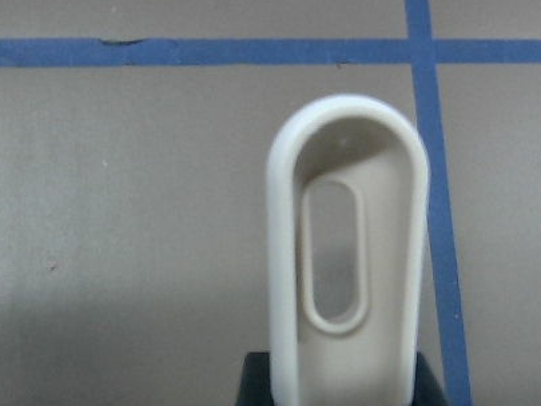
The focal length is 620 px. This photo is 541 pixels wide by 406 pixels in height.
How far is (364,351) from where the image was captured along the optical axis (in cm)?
14.6

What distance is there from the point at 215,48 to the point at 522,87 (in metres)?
0.118

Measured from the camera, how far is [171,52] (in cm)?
22.4

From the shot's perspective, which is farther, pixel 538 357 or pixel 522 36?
pixel 522 36

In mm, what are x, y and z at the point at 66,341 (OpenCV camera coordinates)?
(-66, 45, 199)

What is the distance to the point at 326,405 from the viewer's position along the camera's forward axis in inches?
5.83

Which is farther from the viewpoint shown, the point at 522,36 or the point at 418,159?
the point at 522,36

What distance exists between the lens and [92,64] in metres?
0.219

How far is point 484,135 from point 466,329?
73 millimetres

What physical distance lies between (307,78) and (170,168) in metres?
0.060

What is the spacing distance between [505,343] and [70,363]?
0.492 feet

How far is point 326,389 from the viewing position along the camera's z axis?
5.82 inches

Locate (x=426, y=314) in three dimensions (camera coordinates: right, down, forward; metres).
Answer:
(0.055, 0.039, 0.215)

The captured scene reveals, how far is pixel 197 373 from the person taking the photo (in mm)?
201

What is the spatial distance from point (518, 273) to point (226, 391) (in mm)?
114

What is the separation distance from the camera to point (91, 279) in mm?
204

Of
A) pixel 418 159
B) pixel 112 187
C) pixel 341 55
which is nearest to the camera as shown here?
pixel 418 159

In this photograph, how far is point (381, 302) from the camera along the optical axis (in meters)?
0.144

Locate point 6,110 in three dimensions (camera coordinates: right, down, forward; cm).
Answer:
(-8.9, -3.1, 21.2)

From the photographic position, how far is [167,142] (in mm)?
217

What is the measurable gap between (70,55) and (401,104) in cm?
11.9

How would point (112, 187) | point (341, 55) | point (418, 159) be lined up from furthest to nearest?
1. point (341, 55)
2. point (112, 187)
3. point (418, 159)
